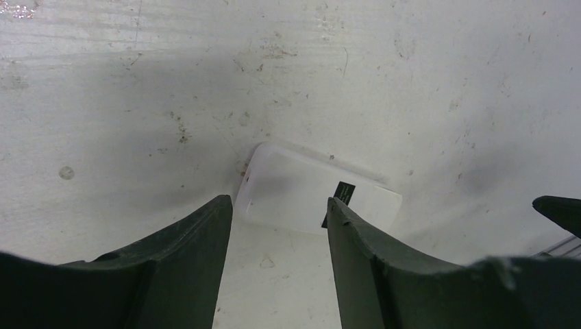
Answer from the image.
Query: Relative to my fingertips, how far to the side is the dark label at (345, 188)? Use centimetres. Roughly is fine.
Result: 5 centimetres right
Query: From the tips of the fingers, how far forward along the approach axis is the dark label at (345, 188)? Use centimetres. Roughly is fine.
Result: ~5 centimetres
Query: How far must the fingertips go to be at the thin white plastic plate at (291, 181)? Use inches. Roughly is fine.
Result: ~2 inches
